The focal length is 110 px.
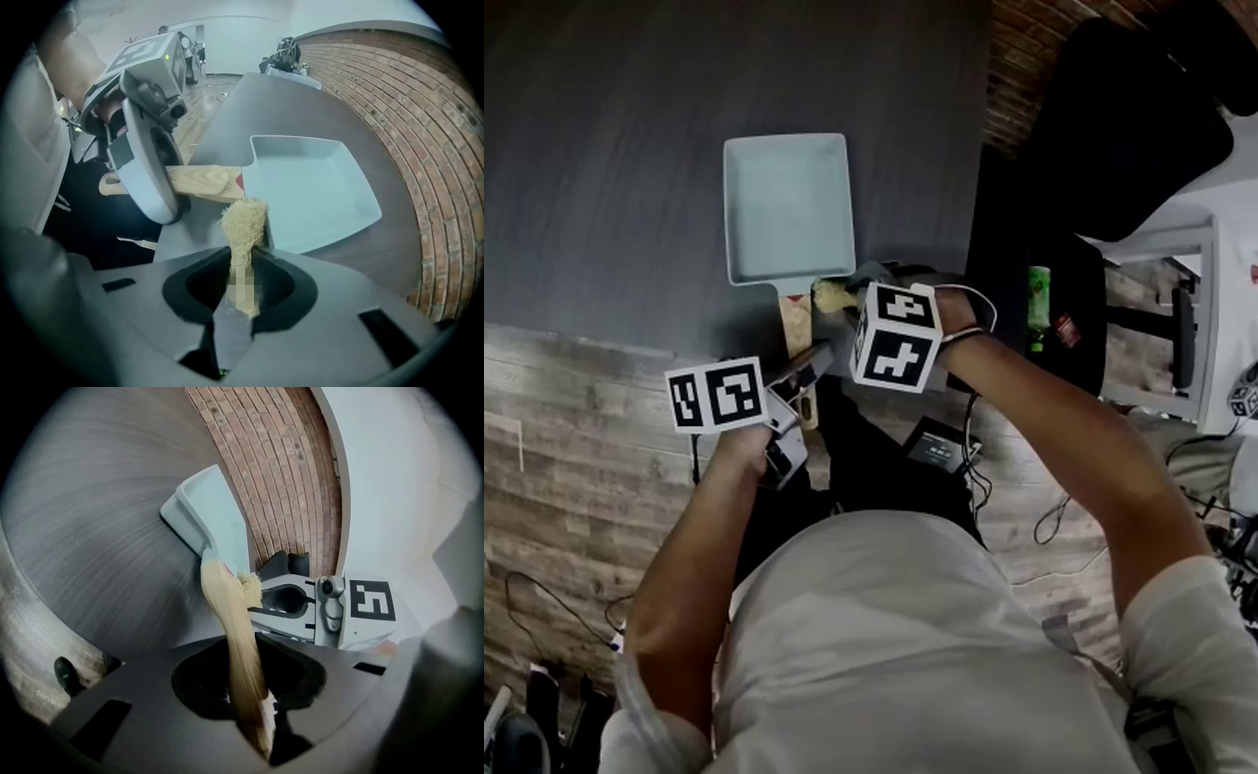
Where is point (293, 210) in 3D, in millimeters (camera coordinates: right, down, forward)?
(72, 26, 149)

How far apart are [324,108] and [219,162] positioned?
513 millimetres

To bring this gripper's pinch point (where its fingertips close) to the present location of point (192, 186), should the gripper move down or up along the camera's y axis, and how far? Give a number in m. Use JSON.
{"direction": "up", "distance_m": 0.057}

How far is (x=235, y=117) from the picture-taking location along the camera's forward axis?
0.244m

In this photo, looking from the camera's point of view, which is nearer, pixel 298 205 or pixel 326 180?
pixel 298 205

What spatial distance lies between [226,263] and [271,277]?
0.131 feet

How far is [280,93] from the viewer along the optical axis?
36.9 centimetres

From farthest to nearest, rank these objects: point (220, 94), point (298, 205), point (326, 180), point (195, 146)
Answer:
point (220, 94), point (195, 146), point (326, 180), point (298, 205)

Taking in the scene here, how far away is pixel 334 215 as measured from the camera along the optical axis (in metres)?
0.148

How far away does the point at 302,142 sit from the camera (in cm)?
16.6

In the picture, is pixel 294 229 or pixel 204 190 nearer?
pixel 204 190

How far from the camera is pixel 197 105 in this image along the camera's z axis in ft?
5.700

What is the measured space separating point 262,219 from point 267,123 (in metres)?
0.234

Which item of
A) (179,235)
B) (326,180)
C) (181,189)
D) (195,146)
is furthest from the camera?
(195,146)

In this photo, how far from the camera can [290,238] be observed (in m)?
0.131

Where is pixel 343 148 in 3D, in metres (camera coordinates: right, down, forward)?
(0.208, -0.087, 0.179)

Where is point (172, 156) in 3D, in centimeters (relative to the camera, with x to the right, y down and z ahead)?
(-8.3, -4.2, 12.3)

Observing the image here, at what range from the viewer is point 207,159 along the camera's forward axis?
179 mm

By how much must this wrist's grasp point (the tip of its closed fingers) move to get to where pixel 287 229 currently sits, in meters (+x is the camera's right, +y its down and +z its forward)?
(0.066, -0.003, 0.030)

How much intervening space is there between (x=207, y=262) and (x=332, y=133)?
16.07 inches

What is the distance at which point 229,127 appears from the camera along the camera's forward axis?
223 millimetres

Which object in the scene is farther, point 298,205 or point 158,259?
point 298,205

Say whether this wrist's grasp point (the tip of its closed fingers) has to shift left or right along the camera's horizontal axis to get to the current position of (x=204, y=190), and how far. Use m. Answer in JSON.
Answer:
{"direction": "left", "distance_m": 0.025}

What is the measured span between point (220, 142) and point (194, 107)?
2.239 metres

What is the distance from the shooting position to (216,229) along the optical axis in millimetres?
135

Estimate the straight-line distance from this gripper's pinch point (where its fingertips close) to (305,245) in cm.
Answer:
9.2

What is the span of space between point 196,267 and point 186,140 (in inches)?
59.86
